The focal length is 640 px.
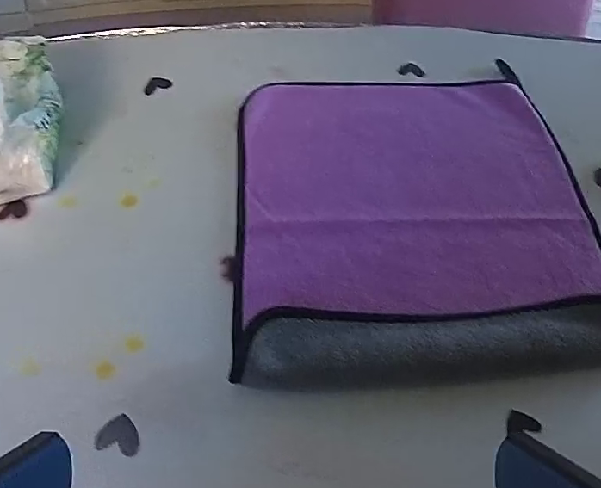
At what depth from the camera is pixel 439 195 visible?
1.665 feet

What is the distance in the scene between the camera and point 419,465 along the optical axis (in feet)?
1.19

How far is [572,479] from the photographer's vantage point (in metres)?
0.11

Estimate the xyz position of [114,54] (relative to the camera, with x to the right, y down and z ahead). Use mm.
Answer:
(-196, -205, 648)

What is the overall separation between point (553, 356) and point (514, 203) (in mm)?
150

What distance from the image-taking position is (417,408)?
0.39 meters

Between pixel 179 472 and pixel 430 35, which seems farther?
pixel 430 35

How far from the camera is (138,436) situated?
369mm

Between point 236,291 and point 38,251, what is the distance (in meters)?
0.16

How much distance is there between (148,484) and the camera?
348 millimetres

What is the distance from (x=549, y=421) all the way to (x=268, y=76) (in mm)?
415

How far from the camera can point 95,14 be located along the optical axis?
6.918 feet

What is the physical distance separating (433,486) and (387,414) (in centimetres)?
5.4

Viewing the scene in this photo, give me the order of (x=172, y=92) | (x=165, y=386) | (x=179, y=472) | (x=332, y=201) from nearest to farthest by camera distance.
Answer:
(x=179, y=472) < (x=165, y=386) < (x=332, y=201) < (x=172, y=92)

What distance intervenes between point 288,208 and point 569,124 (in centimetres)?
30.5

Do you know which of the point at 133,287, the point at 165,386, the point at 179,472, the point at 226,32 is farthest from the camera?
the point at 226,32

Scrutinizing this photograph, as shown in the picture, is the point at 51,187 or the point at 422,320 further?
the point at 51,187

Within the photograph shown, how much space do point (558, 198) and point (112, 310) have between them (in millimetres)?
367

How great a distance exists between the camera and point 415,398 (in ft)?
1.28

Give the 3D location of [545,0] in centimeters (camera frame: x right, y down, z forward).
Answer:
(79.5, -80.1, 188.3)

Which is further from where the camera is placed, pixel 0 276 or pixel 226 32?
pixel 226 32

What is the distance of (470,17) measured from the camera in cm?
190.5

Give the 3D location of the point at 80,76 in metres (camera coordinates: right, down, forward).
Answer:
(-0.225, -0.176, 0.622)
